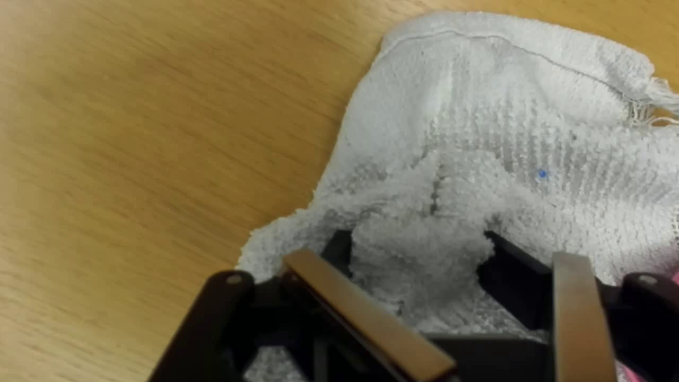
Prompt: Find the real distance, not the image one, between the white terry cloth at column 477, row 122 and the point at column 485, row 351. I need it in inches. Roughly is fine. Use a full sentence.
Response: The segment joining the white terry cloth at column 477, row 122 and the point at column 485, row 351 has a length of 4 in.

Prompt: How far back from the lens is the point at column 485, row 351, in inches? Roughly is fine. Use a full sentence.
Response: Measured from the camera, the point at column 485, row 351 is 4 in away.

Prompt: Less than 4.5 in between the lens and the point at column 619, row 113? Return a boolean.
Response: false

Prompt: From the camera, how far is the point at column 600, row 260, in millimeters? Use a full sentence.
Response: In this image, the depth of the point at column 600, row 260 is roughly 161 mm.

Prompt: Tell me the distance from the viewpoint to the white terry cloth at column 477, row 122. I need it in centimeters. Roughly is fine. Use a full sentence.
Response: The depth of the white terry cloth at column 477, row 122 is 16 cm.

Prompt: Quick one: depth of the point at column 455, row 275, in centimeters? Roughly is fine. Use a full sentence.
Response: Looking through the camera, the point at column 455, row 275 is about 14 cm away.

